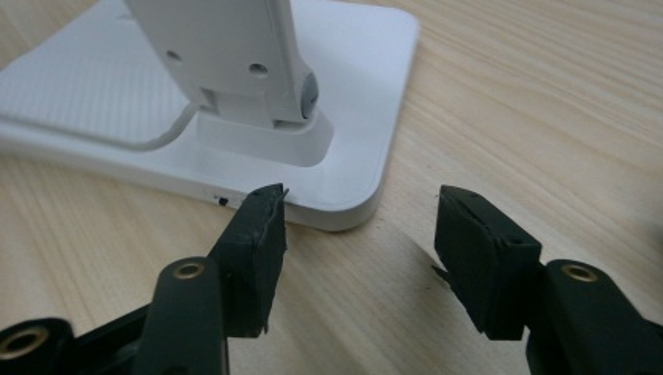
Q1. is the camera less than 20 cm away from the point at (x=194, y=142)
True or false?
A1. true

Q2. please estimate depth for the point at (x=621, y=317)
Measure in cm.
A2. 5.2 cm.

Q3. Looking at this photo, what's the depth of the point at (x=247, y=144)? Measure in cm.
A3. The camera is 12.1 cm from the point at (x=247, y=144).

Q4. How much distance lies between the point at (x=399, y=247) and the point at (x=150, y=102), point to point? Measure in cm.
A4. My estimate is 11.2 cm.

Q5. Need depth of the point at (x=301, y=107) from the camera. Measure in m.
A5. It's about 0.105 m away.

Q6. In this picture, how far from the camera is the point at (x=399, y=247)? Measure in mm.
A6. I'd estimate 114 mm.

